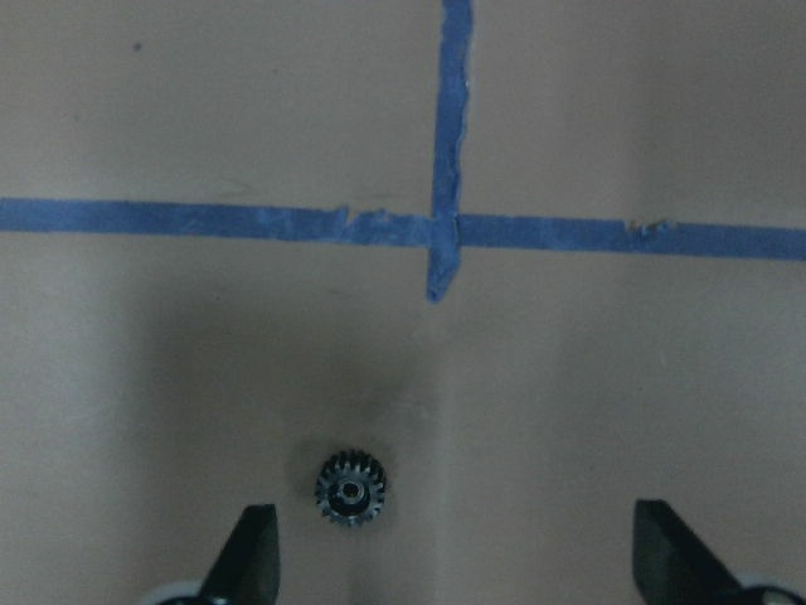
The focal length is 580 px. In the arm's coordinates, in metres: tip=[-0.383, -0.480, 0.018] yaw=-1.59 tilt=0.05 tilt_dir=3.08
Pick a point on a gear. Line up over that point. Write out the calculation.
Gear: pixel (350, 484)
Spot straight below the gripper: (445, 469)
Offset right in the image ≈ -0.030 m
Offset up in the image ≈ -0.002 m
Image right, in the arm's axes = (cos(yaw), sin(yaw)) = (cos(-1.59), sin(-1.59)) = (-0.019, -1.000)
Image up, in the arm's axes = (-sin(yaw), cos(yaw)) = (1.000, -0.019)
Move = offset right × image right + offset up × image up = -0.030 × (-0.019, -1.000) + (-0.002) × (1.000, -0.019) = (-0.001, 0.030) m
Target = tip + move = (-0.383, -0.480) + (-0.001, 0.030) = (-0.384, -0.450) m
Length of the move = √((-0.001)² + 0.030²) = 0.030 m
Lined up before the move (within 0.02 m)? 0.030 ≥ 0.02, so no
